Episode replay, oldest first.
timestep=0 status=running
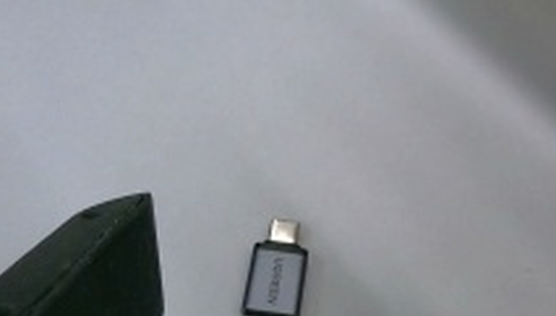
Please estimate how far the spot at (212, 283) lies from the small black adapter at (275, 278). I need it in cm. ~1.6 centimetres.
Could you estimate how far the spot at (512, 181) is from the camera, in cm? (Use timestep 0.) ~16.3 centimetres.
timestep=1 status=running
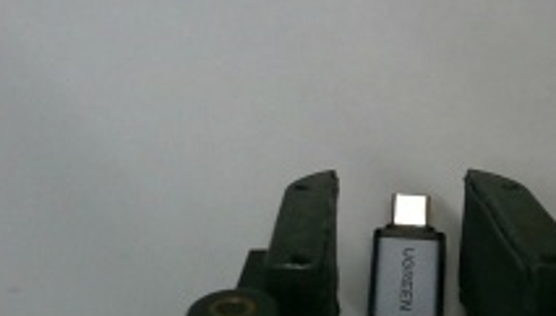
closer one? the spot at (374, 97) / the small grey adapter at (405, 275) The small grey adapter at (405, 275).
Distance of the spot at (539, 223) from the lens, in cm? ~7.5 centimetres.
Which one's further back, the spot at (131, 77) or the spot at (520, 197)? The spot at (131, 77).
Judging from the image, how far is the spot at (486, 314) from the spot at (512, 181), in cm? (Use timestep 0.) ~4.3 centimetres.
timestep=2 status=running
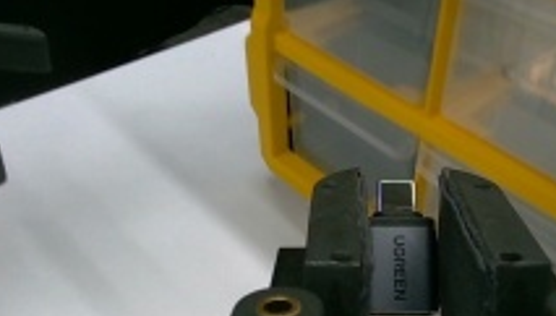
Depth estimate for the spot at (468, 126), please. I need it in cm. ~26.4 centimetres.
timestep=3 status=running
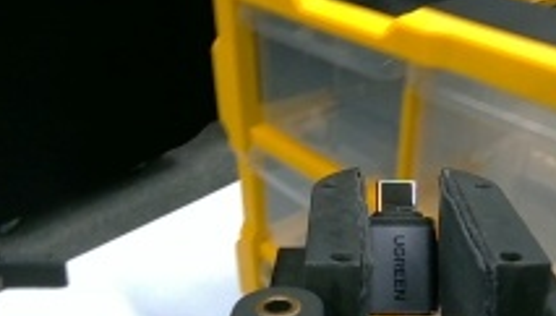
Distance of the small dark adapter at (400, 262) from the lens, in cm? ~10.1 centimetres.
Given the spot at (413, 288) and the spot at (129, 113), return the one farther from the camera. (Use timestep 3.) The spot at (129, 113).
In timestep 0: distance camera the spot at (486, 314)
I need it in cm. ~14.2 centimetres.
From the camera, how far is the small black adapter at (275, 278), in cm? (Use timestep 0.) ~14.4 centimetres.
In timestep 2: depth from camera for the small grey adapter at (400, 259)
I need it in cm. ~10.0 centimetres.
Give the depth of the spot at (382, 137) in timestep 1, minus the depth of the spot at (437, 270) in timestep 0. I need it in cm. -2.4 centimetres.
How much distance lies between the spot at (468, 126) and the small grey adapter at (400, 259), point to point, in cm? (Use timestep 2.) ~18.1 centimetres.
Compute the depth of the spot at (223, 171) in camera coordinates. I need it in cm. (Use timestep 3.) ~171.6 centimetres.
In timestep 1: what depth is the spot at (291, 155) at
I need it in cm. ~12.7 centimetres.
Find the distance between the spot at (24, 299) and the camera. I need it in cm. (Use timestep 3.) ~54.8 centimetres.
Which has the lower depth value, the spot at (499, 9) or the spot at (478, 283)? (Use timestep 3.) The spot at (478, 283).
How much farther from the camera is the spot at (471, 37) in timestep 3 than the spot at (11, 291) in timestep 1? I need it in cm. 8.4 centimetres.
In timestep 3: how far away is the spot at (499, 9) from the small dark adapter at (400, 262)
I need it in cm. ~17.2 centimetres.
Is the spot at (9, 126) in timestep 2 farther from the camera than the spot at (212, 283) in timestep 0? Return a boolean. True
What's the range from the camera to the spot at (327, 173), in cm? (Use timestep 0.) ~16.3 centimetres.
